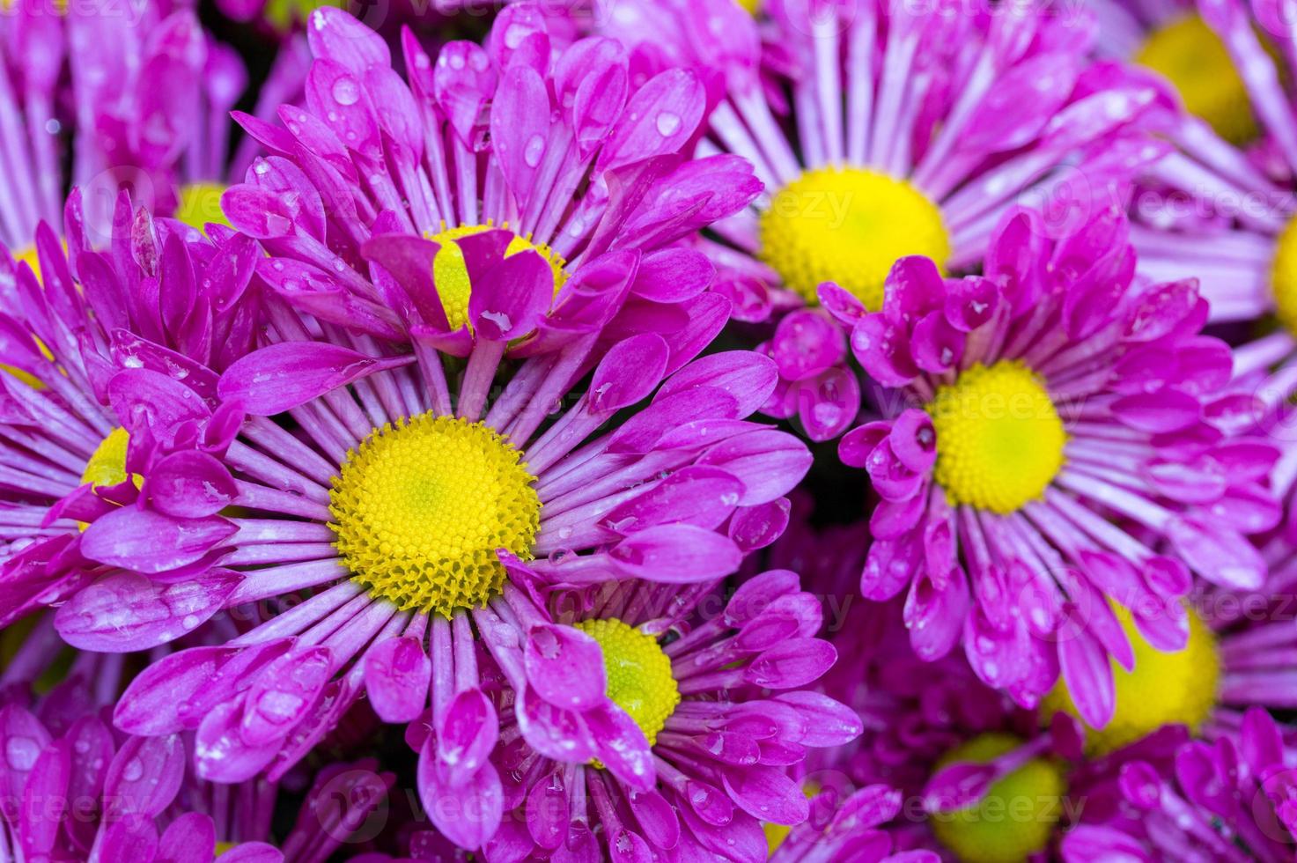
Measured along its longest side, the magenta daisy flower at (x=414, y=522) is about 56 mm.
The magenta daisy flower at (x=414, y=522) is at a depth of 137 mm.
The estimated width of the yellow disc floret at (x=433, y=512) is 15 mm.
